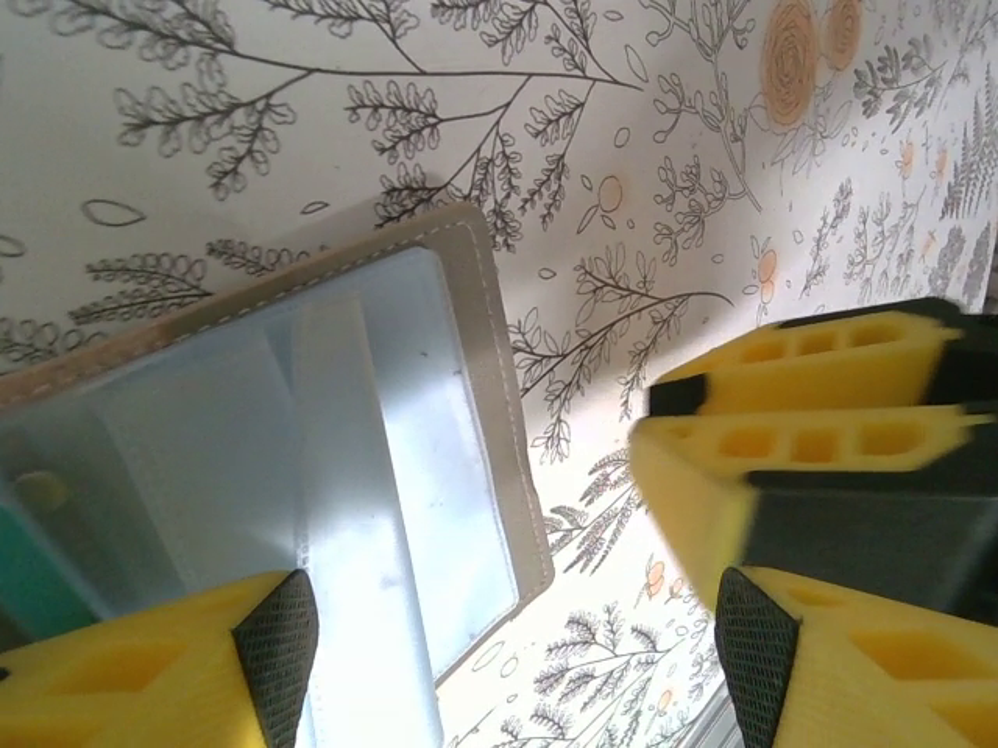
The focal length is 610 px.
(1) In this picture, the teal credit card at (x=35, y=580) is left of the gripper or right?
Solution: left
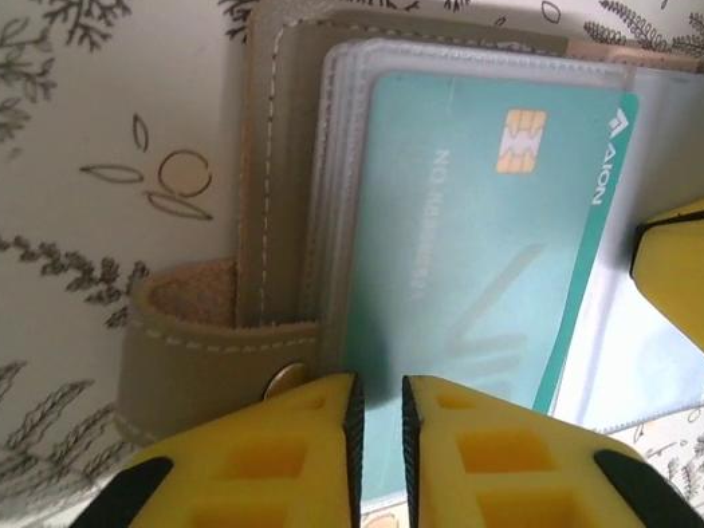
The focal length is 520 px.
(2) In this picture, the teal card at (x=476, y=247) is left of the gripper or right?
Solution: right
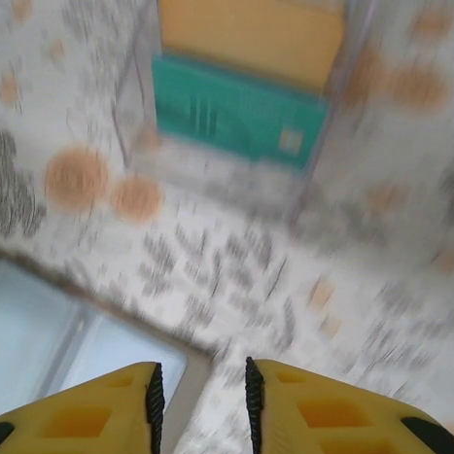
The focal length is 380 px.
(3) In this picture, the orange credit card is left of the gripper or right?
Solution: right
